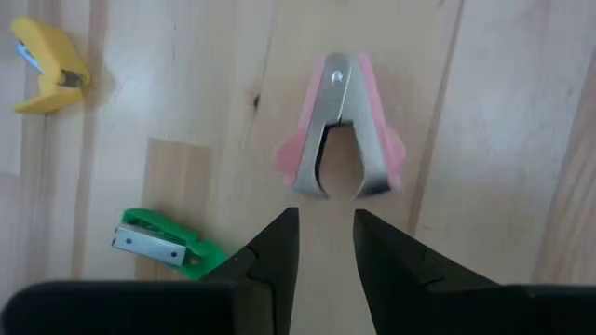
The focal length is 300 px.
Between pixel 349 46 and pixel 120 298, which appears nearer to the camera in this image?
pixel 120 298

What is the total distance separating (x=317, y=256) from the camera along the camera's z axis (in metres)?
0.135

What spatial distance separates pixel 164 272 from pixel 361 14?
0.511ft

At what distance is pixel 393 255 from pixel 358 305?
0.075 metres

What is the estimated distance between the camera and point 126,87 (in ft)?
0.511

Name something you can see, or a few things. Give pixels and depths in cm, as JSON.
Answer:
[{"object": "pink remover", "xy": [353, 98], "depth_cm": 12.1}, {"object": "green stapler", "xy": [163, 242], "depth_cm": 13.9}]

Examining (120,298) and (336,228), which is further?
(336,228)

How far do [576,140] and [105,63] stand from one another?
21.2 cm

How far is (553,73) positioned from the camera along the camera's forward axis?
0.107 m

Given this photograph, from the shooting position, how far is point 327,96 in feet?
0.398

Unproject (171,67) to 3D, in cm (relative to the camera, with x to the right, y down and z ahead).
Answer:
(-6.2, -4.9, 14.8)

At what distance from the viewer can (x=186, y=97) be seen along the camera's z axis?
0.481 ft

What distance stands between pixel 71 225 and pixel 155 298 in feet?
0.593

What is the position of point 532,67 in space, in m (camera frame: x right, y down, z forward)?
(0.084, -0.036, 0.108)

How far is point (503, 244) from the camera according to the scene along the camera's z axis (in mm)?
115

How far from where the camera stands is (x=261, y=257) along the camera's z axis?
0.225 feet

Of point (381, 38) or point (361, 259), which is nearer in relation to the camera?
point (361, 259)

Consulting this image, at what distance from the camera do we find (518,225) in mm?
113
